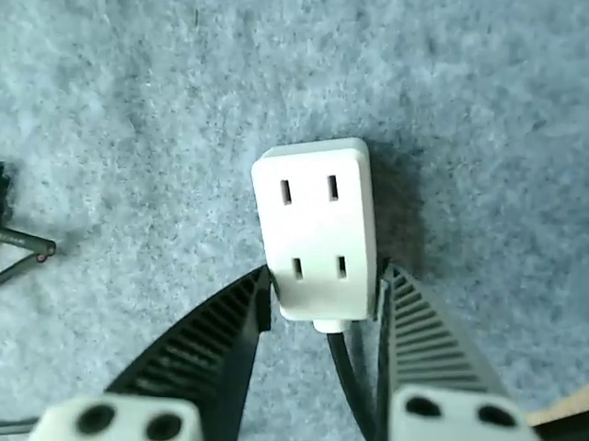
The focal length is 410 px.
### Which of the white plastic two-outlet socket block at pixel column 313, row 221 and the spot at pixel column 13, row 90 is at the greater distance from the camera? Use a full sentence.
Comparing how far the white plastic two-outlet socket block at pixel column 313, row 221 and the spot at pixel column 13, row 90 are from the camera, the farther is the spot at pixel column 13, row 90.

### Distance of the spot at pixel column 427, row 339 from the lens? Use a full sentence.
In camera coordinates, the spot at pixel column 427, row 339 has a depth of 9.4cm.

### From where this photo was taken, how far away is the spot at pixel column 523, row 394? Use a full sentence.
The spot at pixel column 523, row 394 sits 12.7cm from the camera.

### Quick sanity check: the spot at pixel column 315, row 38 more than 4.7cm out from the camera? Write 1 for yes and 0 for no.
1

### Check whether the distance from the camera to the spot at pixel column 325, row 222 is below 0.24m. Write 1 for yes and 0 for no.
1

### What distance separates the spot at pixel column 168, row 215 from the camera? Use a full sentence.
From where the picture was taken, the spot at pixel column 168, row 215 is about 13.8cm away.

